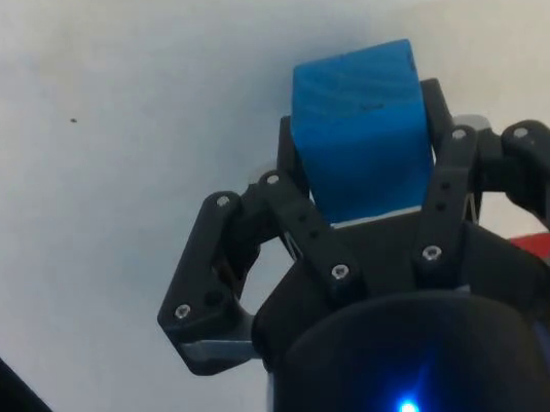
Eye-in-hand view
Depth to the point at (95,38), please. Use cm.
31.5

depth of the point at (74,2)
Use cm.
30.3

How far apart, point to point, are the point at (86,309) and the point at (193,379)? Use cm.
10.9

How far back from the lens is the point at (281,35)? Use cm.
30.8

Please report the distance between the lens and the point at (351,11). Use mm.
298

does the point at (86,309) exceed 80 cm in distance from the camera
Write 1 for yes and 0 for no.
0

